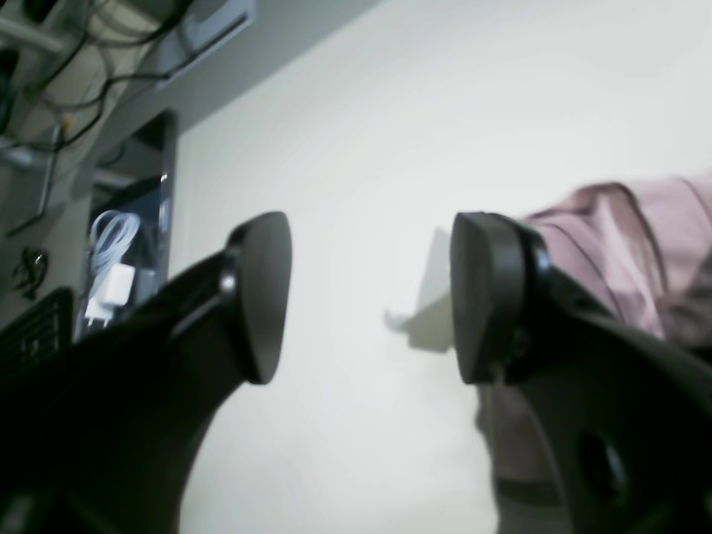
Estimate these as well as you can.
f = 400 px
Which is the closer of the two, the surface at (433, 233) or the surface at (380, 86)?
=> the surface at (433, 233)
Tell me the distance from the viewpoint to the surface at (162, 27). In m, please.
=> 0.672 meters
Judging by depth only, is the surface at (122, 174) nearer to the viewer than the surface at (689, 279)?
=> no
